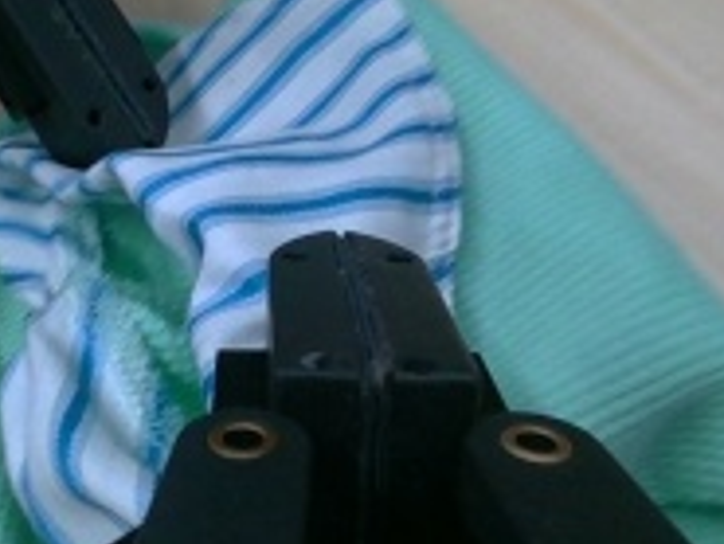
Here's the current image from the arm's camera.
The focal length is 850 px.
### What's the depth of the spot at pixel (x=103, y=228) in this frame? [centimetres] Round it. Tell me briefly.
From where the picture was taken, the spot at pixel (x=103, y=228) is about 17 centimetres away.

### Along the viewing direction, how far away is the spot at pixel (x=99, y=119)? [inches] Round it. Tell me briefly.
Measured from the camera, the spot at pixel (x=99, y=119) is 6 inches away.

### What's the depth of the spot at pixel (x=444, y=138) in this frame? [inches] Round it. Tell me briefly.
The estimated depth of the spot at pixel (x=444, y=138) from the camera is 7 inches.

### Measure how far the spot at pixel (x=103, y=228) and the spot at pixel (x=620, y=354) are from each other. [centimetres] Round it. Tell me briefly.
distance from the spot at pixel (x=103, y=228) to the spot at pixel (x=620, y=354) is roughly 10 centimetres

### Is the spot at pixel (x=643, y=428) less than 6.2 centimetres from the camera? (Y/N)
N

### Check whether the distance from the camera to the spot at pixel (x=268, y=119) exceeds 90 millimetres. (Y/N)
Y

